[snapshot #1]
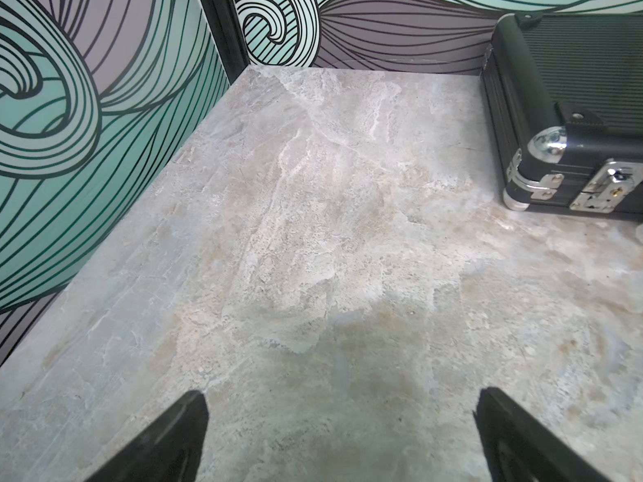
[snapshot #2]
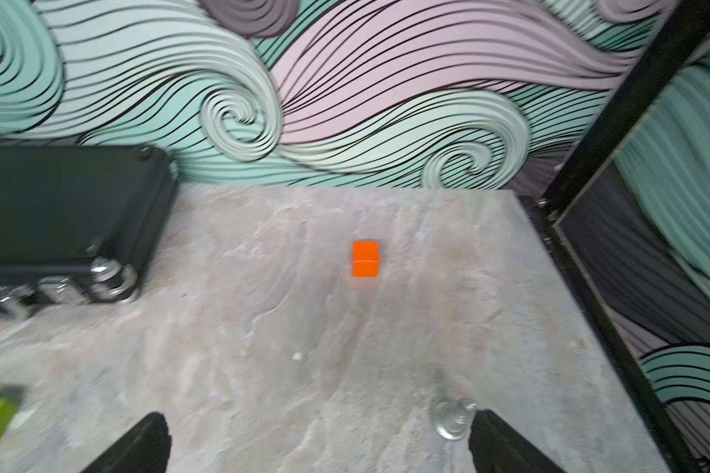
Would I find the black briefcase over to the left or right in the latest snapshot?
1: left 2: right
1
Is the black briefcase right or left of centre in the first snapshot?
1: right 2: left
1
